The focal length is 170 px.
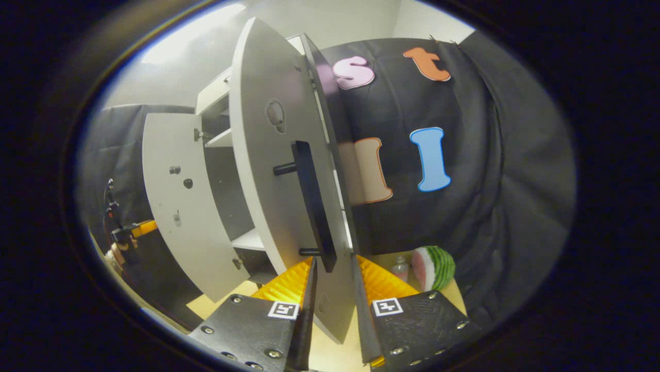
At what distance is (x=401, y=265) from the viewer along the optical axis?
498mm

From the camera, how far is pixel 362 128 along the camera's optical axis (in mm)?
561

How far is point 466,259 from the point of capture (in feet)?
1.893

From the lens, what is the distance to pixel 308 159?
141mm

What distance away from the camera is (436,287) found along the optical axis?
1.277ft

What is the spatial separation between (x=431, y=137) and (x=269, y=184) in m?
0.590

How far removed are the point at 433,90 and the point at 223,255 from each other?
1050 millimetres

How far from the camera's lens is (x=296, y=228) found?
0.516ft

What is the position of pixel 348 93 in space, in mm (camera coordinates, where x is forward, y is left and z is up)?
(544, -54, 424)

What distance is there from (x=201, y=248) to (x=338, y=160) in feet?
1.728

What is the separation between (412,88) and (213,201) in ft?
2.911

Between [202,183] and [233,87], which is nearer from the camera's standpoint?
[233,87]

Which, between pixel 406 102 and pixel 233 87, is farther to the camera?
pixel 406 102

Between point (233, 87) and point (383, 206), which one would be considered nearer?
point (233, 87)

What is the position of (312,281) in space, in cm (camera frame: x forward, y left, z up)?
(9.9, 1.6, -7.3)

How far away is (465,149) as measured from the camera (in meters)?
0.474

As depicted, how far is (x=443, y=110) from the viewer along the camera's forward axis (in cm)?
46.3

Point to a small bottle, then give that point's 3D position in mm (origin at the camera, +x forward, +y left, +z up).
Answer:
(399, 268), at (494, -229, -319)
